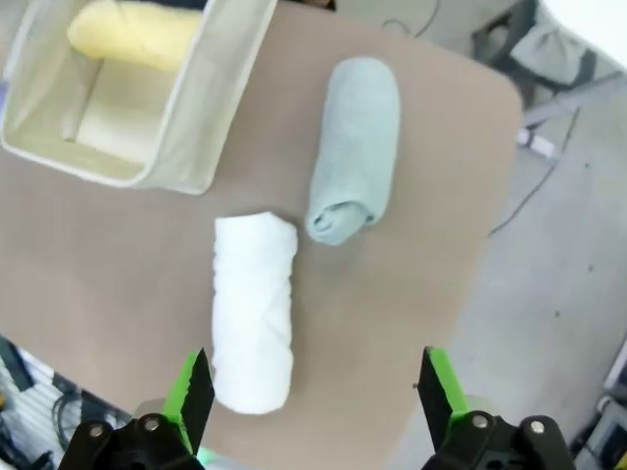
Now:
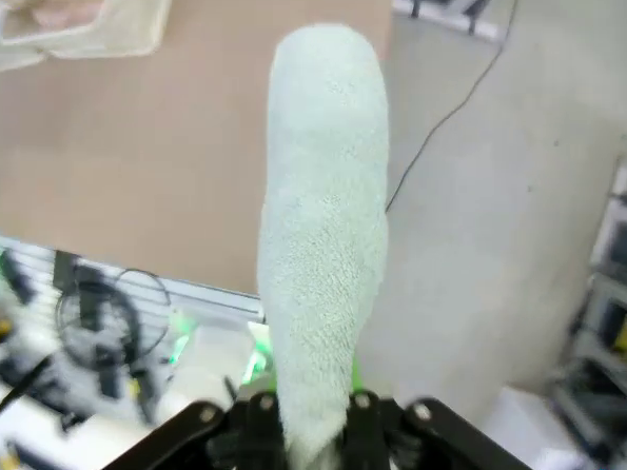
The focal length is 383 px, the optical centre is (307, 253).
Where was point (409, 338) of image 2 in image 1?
[411, 448]
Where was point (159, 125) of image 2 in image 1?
[200, 288]
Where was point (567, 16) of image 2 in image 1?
[621, 132]
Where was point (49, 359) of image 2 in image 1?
[49, 455]
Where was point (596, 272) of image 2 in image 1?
[608, 395]
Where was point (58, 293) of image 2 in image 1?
[58, 391]
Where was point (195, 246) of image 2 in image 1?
[227, 424]
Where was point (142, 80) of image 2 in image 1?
[184, 225]
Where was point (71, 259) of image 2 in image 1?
hidden
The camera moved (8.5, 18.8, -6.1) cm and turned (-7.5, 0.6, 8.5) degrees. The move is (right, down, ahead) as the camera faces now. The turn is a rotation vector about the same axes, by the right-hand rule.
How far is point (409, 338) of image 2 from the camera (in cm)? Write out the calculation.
Match in image 1: (411, 448)
Lens distortion: too large to triangulate
Estimated depth ≈ 157.6 cm
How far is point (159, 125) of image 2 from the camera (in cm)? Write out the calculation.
Match in image 1: (200, 288)
Lens distortion: too large to triangulate
Estimated depth ≈ 50.7 cm
